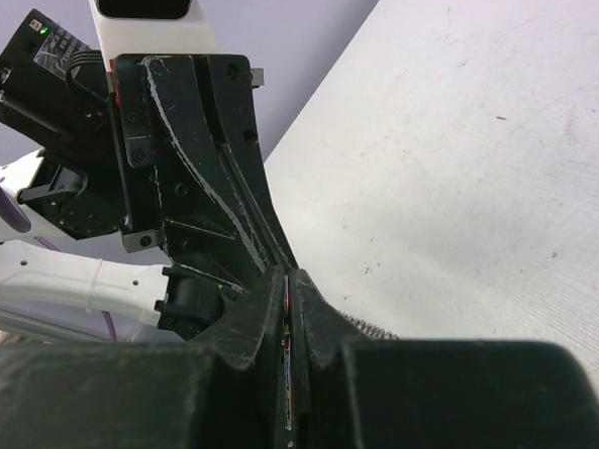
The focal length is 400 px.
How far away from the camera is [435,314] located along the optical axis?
410mm

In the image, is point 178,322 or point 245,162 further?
point 178,322

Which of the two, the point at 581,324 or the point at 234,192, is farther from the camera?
the point at 581,324

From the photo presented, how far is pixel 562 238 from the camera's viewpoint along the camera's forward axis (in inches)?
14.33

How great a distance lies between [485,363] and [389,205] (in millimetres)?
498

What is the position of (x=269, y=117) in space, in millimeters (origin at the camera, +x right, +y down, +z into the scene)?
(-61, -214, 798)

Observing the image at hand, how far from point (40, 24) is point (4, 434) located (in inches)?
10.76

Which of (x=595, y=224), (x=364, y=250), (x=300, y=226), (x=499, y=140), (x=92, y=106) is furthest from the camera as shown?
(x=300, y=226)

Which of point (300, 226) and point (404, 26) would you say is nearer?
point (300, 226)

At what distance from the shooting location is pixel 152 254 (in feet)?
2.577

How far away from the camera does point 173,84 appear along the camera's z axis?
0.174m

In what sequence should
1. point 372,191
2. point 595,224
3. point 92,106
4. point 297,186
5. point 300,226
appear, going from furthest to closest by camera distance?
1. point 297,186
2. point 300,226
3. point 372,191
4. point 595,224
5. point 92,106

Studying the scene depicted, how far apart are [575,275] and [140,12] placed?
379mm

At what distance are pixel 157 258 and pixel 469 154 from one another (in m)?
0.603

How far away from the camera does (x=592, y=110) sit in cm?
40.0

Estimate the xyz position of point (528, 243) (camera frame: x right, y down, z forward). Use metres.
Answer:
(0.220, 0.018, 0.382)

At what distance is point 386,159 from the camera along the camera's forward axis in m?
0.561

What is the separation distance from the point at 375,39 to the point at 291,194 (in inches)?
12.81

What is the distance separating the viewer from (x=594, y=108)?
0.400m

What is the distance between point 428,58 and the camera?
601mm

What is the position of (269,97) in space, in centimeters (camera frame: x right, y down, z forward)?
(-6.0, -25.0, 78.1)

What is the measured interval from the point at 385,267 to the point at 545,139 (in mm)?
219

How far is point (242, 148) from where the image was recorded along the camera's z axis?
0.605 feet
